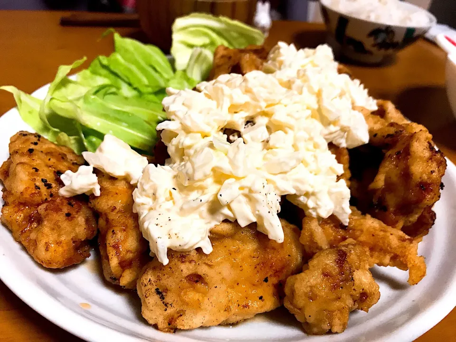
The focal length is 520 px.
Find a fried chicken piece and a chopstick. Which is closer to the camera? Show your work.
Fried chicken piece: pixel (220, 278), depth ≈ 22.1 cm
Chopstick: pixel (100, 19), depth ≈ 48.3 cm
Comparison: 22.1 < 48.3
Closer to the camera: fried chicken piece
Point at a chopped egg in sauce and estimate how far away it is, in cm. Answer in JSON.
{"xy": [253, 149], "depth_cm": 23.3}
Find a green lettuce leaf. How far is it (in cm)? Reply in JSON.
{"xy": [209, 35], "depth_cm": 38.7}
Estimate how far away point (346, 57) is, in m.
0.47
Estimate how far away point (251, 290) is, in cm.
22.3
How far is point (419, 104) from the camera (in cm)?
40.7
